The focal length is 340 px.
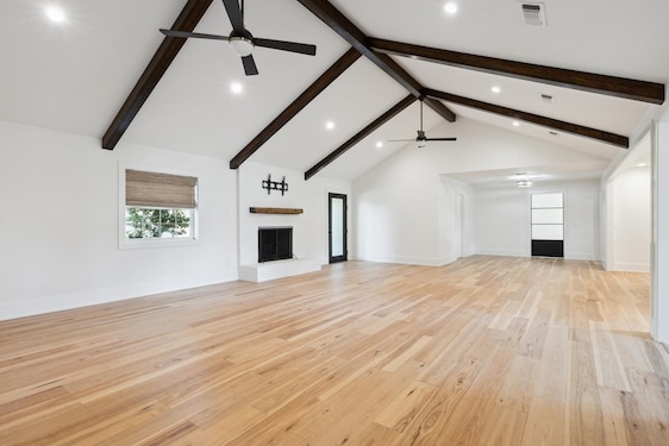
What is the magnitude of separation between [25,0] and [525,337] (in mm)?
5886

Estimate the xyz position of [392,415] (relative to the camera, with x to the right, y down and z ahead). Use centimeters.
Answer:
(37, 123, 219)

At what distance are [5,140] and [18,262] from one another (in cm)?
157

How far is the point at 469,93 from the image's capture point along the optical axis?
5.81 metres

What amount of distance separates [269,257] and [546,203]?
8.51 meters

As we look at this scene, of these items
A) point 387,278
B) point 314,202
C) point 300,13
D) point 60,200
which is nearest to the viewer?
point 300,13

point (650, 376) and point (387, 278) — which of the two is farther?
point (387, 278)

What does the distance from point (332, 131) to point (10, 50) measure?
5032 mm

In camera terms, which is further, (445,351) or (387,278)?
(387,278)

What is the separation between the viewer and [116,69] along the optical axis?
13.7 feet

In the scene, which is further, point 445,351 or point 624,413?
point 445,351

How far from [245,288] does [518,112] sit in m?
5.90

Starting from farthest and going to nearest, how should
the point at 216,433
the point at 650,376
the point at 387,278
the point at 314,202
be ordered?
the point at 314,202 → the point at 387,278 → the point at 650,376 → the point at 216,433

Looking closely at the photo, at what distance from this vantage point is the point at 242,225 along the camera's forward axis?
288 inches

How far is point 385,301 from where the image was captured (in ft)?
16.9

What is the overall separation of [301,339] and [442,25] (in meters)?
3.65

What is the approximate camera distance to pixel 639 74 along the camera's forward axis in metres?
3.02

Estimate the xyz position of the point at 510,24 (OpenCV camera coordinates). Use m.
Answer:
(1.64, -1.85, 2.99)

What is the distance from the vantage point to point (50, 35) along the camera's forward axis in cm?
352

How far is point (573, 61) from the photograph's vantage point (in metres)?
3.26

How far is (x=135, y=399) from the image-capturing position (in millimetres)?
2485

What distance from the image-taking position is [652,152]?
3405 mm

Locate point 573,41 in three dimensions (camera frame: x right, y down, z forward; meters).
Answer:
(2.17, -1.66, 2.90)
